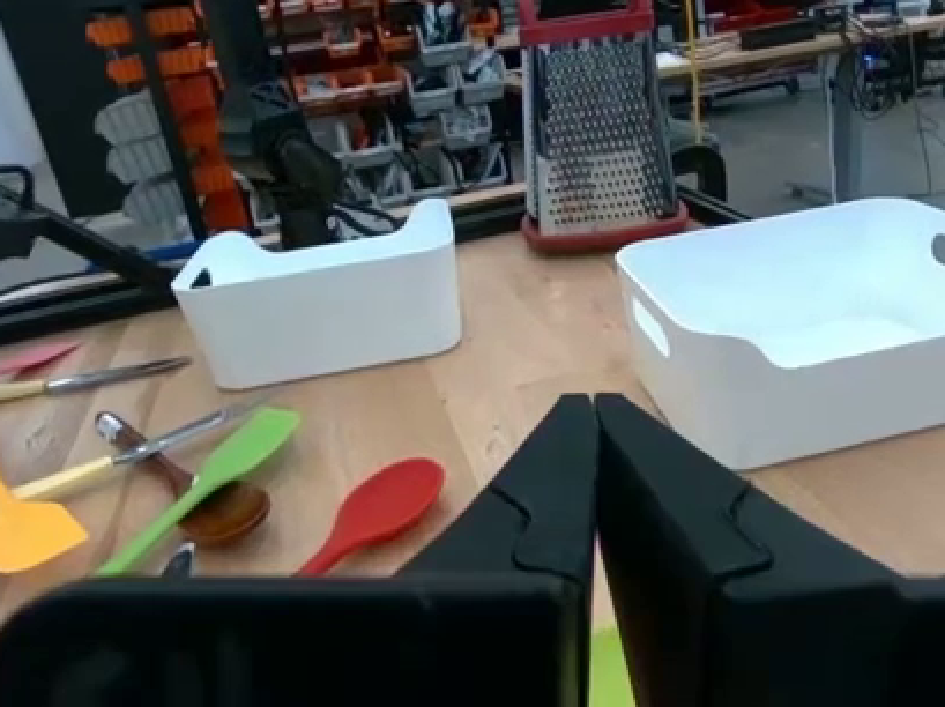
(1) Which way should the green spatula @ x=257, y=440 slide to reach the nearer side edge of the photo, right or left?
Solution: left
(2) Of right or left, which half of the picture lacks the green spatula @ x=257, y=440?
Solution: right
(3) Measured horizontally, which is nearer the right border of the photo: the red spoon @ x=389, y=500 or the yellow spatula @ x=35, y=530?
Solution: the red spoon
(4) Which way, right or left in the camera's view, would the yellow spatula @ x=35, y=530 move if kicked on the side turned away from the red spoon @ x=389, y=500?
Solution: right
